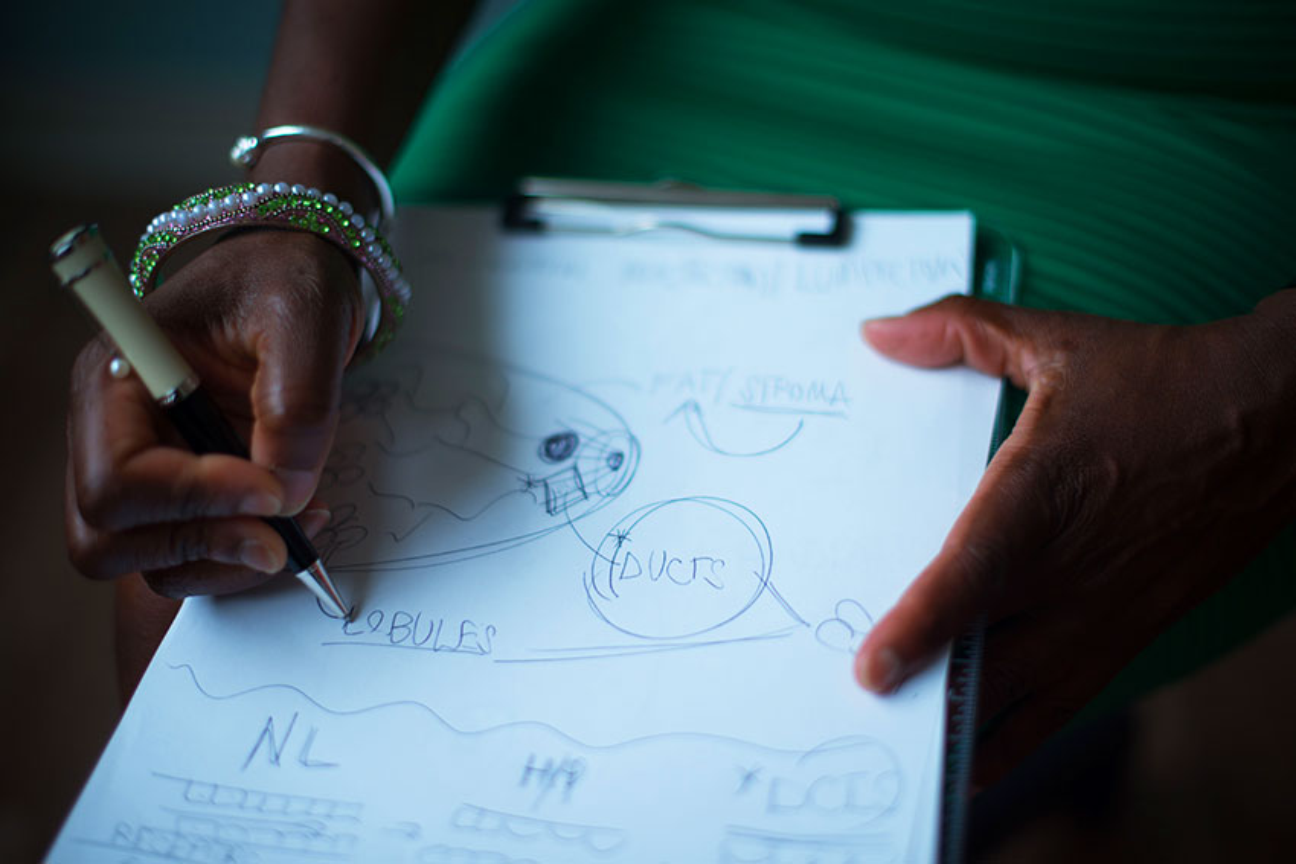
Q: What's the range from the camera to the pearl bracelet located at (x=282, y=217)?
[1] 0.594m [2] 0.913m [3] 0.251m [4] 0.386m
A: 4
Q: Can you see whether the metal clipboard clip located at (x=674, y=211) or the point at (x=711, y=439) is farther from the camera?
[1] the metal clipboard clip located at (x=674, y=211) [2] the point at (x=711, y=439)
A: 1
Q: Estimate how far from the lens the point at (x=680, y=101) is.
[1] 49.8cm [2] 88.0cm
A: 1
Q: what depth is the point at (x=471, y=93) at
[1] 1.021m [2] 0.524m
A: 2
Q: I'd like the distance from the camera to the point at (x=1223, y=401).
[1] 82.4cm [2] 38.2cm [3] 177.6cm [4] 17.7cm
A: 2
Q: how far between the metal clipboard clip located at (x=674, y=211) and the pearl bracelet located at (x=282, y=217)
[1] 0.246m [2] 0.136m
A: 2
